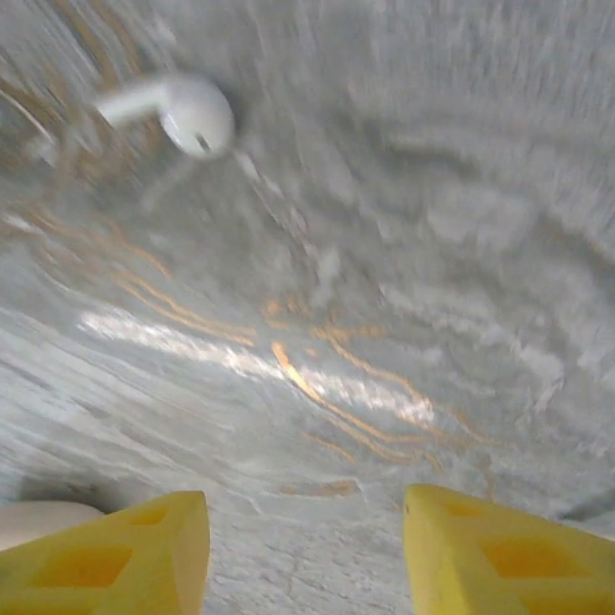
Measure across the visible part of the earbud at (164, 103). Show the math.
Real size: about 2.9 cm
Opposite edges: (121, 87), (235, 131)
Size in pixels = sqrt((235 - 121)^2 + (131 - 87)^2) = 122 px
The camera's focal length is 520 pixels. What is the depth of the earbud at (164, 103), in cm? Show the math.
Depth = focal length * real size / size in pixels = 520 * 2.9 / 122 = 12.4 cm
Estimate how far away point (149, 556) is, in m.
0.067
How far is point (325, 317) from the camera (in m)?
0.136
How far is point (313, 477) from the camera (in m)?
0.157
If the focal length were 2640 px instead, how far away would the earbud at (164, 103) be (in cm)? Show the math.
Depth = focal length * real size / size in pixels = 2640 * 2.9 / 122 = 62.8 cm
